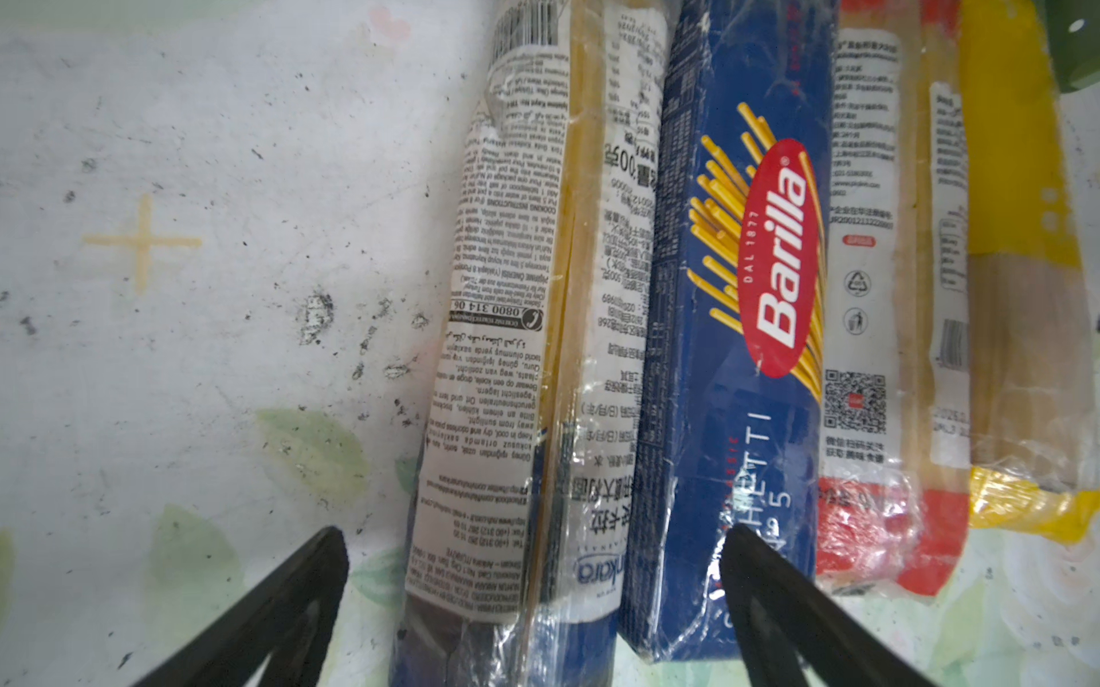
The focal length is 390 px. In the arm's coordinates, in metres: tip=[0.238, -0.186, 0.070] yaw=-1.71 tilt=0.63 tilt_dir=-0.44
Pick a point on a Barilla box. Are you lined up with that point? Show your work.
Barilla box: at (731, 397)
Spot straight below the gripper: (514, 519)
Offset right in the picture ≈ 0.076 m
Offset up in the picture ≈ 0.035 m
Picture right, in the arm's axes = (cos(yaw), sin(yaw)) = (cos(-1.71), sin(-1.71)) = (-0.139, -0.990)
Picture up, in the arm's axes = (-sin(yaw), cos(yaw)) = (0.990, -0.139)
Move = offset right × picture right + offset up × picture up = 0.076 × (-0.139, -0.990) + 0.035 × (0.990, -0.139) = (0.024, -0.080) m
Goal = tip + move = (0.238, -0.186) + (0.024, -0.080) = (0.262, -0.266) m
Distance to move = √(0.024² + (-0.080)²) = 0.084 m
Lined up (within 0.02 m)? 0.084 ≥ 0.02, so no
